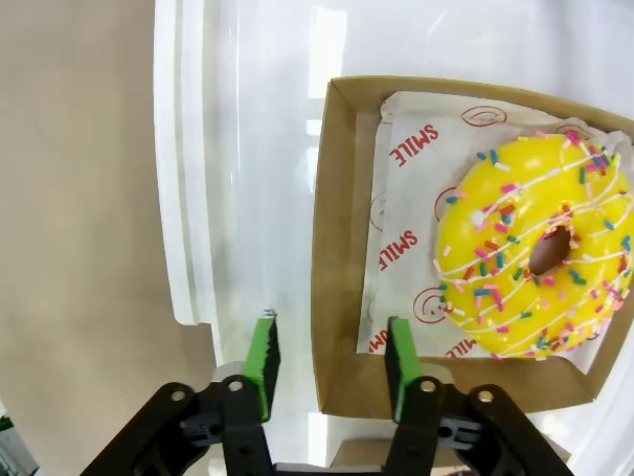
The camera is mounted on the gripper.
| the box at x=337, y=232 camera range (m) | 0.14 |
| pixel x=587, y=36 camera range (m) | 0.12 |
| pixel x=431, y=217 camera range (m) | 0.15 |
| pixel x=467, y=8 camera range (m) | 0.12 |
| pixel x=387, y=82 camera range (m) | 0.11 |
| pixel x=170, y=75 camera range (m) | 0.12 |
